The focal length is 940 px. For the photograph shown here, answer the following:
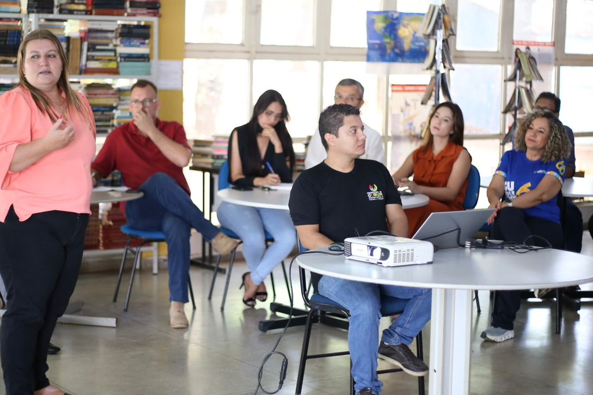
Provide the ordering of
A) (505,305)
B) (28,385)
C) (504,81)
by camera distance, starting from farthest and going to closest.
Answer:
1. (504,81)
2. (505,305)
3. (28,385)

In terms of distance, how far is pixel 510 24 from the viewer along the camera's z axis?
8746mm

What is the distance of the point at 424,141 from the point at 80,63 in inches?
98.2

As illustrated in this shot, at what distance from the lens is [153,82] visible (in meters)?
6.98

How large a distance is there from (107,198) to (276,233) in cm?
101

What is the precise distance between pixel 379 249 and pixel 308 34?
16.1 ft

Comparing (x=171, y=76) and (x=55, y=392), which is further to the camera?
(x=171, y=76)

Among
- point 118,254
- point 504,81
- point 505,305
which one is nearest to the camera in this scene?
point 505,305

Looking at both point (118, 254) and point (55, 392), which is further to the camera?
point (118, 254)

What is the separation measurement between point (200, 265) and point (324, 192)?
132 inches

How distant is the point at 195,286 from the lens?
639 centimetres

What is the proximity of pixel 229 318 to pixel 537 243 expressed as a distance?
5.94 ft

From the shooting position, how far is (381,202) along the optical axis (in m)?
3.94

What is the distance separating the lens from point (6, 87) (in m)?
6.32

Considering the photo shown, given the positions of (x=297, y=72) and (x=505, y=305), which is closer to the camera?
(x=505, y=305)

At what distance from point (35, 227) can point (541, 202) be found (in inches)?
122

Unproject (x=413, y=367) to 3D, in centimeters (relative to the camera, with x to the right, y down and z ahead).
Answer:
(47, 68, 380)

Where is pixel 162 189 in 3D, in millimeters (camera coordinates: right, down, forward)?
(-775, -49, 5444)

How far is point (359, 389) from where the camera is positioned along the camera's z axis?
3.70 meters

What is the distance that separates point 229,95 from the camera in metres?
7.62

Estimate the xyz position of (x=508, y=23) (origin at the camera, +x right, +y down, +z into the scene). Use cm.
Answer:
(195, -160, 873)

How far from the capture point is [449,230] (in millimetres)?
3605

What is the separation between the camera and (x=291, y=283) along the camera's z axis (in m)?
6.05
